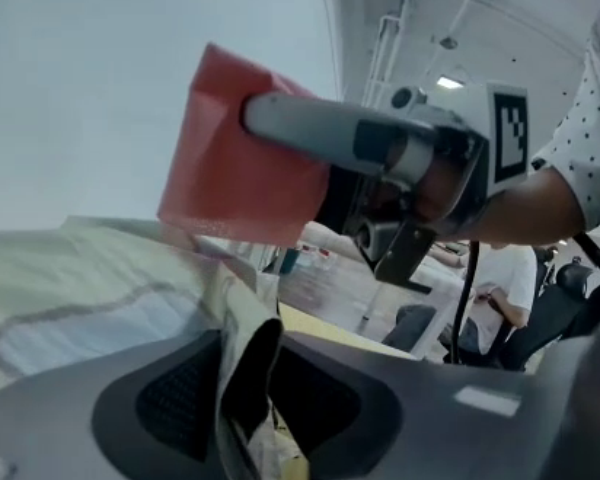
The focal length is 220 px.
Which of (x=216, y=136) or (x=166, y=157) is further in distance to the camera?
(x=166, y=157)

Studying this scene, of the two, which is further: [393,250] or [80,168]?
[80,168]

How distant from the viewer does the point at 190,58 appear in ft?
1.169

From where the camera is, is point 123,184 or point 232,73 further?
point 123,184

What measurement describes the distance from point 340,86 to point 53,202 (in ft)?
9.865

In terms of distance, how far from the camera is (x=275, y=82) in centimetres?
10.4

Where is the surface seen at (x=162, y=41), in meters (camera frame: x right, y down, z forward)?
(-0.244, -0.388, 0.271)

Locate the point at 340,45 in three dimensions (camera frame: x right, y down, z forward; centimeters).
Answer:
(48.8, -184.9, 171.8)

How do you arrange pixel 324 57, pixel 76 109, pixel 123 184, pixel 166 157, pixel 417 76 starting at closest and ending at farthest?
pixel 76 109, pixel 123 184, pixel 166 157, pixel 324 57, pixel 417 76

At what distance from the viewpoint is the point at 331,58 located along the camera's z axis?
1561mm

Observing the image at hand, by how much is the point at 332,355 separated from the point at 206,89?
13.7cm

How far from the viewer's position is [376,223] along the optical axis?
150 mm

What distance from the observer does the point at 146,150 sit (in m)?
0.359

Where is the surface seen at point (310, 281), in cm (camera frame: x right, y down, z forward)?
(10.8, 39.3, 211.1)

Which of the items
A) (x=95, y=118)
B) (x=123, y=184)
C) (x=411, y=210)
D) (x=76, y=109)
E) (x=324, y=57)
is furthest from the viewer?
(x=324, y=57)

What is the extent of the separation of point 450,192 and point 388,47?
2968 mm

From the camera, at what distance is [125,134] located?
29.6 cm

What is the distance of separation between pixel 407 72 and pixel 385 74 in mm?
464

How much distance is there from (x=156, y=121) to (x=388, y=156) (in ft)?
1.517

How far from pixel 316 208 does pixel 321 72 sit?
1.769 metres

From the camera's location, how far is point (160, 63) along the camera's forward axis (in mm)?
295

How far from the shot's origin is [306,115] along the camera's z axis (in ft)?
0.329

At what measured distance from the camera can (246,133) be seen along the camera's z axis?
0.365 feet
